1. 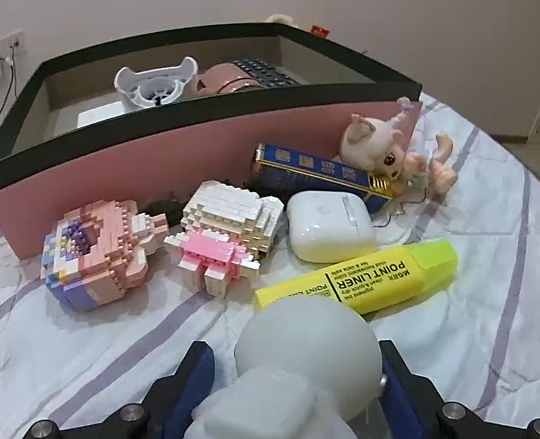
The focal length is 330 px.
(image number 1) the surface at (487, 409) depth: 94 millimetres
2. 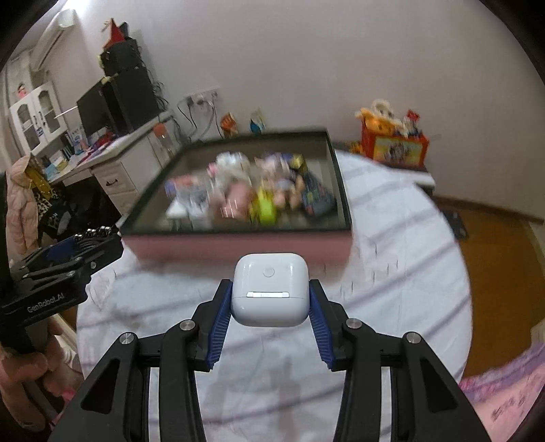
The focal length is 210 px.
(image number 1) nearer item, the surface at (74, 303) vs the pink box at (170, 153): the surface at (74, 303)
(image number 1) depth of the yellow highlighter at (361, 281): 131 millimetres
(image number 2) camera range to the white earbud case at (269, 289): 104 millimetres
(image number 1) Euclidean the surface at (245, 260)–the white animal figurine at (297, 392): 69 millimetres
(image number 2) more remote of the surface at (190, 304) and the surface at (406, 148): the surface at (406, 148)
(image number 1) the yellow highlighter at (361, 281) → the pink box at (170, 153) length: 109 millimetres
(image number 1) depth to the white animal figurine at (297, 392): 69 millimetres
